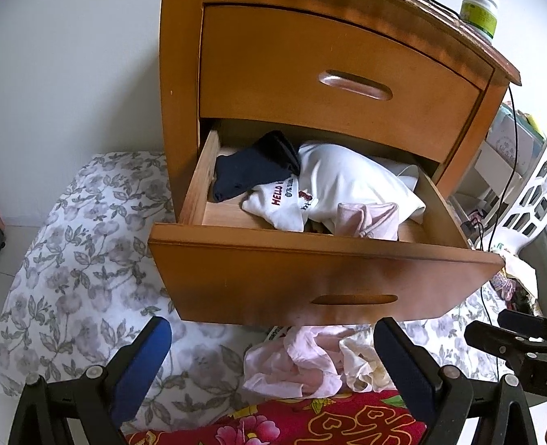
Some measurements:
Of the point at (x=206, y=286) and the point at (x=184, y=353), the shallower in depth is the point at (x=206, y=286).
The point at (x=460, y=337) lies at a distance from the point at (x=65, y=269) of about 87.6 cm.
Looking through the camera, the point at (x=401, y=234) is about 34.4 cm away.
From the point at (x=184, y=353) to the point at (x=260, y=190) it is 27.0 cm.
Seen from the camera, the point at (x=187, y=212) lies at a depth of 21.9 cm.
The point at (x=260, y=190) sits 32.2 cm from the camera.
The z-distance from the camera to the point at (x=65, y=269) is 37.9 cm.
